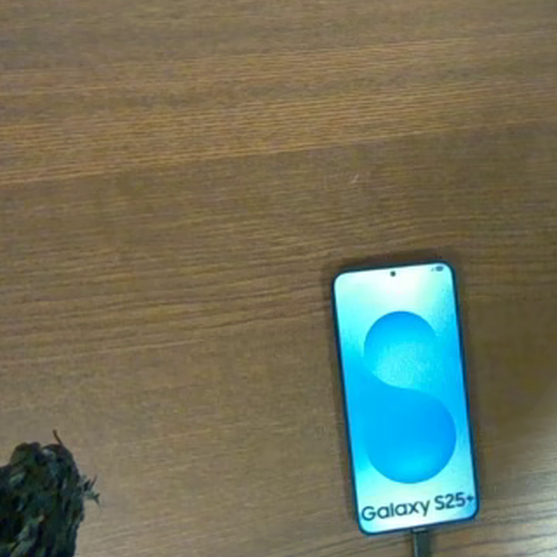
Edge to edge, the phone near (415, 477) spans 7 centimetres.
